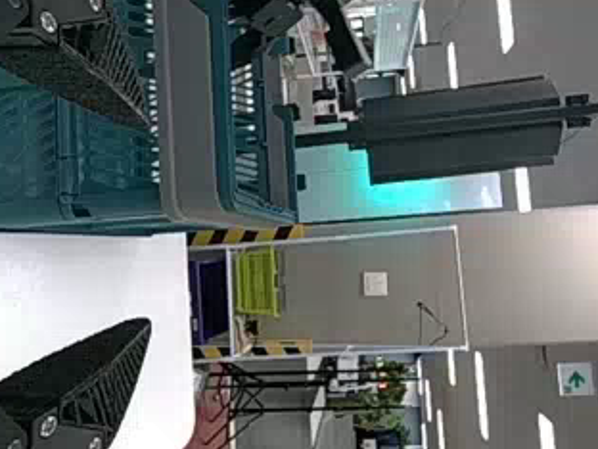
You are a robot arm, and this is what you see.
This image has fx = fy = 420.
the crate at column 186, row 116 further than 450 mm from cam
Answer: nope
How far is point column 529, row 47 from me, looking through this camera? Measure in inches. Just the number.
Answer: 139.1
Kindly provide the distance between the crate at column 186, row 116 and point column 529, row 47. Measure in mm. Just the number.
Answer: 4114
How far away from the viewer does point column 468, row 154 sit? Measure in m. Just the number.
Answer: 1.575
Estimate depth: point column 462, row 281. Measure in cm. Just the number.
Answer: 221.0
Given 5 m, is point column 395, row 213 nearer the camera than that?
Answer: yep
